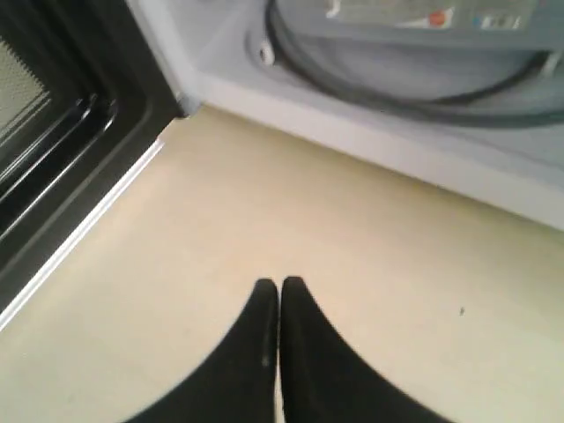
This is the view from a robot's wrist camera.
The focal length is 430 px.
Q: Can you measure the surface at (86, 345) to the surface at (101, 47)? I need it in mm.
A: Around 162 mm
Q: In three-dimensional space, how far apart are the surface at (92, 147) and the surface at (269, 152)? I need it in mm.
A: Around 112 mm
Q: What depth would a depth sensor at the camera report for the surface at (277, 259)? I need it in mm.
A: Around 257 mm
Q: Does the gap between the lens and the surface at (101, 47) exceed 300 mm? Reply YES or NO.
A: NO
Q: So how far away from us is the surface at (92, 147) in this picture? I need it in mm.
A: Around 266 mm
